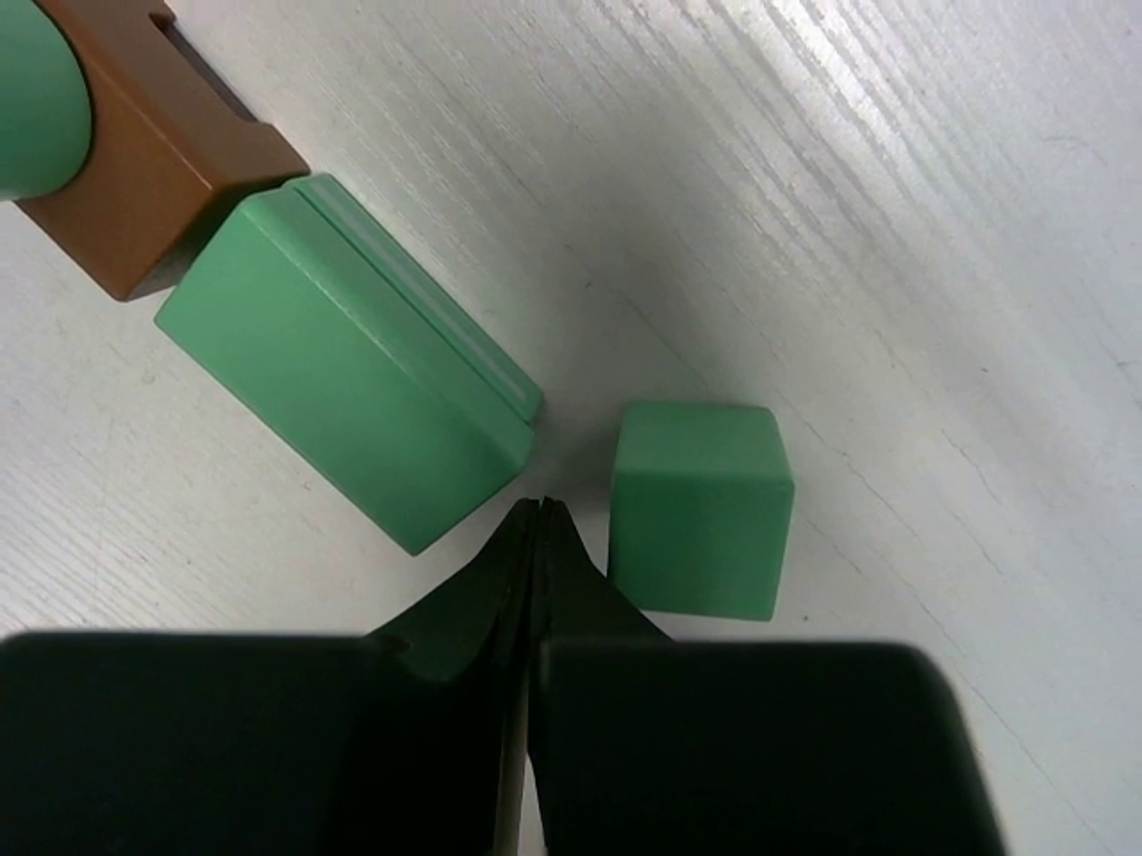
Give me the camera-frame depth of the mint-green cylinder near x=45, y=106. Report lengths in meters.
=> Approximately 0.092 meters.
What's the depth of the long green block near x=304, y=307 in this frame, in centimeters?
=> Depth: 10.9 centimeters.
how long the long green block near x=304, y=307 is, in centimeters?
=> It's about 5.9 centimeters long.
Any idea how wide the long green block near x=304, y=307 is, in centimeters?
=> 3.8 centimeters or so.
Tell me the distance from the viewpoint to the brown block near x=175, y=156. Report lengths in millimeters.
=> It's about 102 millimeters away.
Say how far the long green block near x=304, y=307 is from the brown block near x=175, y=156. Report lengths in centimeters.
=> It's about 2.8 centimeters.
